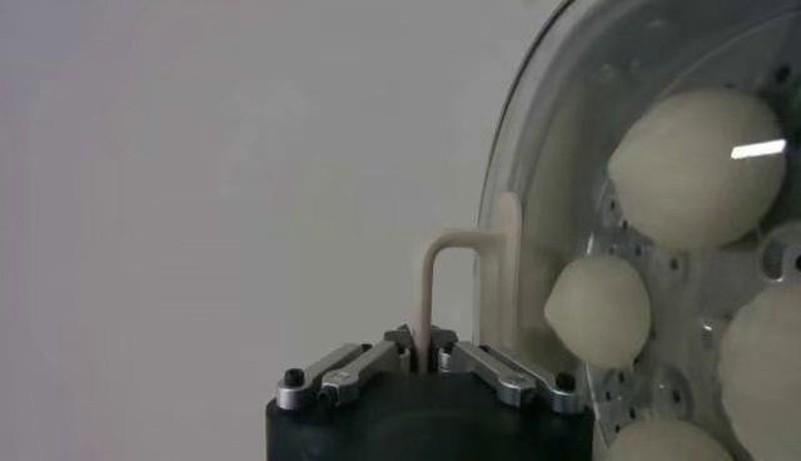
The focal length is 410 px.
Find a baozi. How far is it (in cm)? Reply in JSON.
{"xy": [695, 163], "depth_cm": 17.5}
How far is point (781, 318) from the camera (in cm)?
13.1
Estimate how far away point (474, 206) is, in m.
0.534
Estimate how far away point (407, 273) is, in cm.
53.8
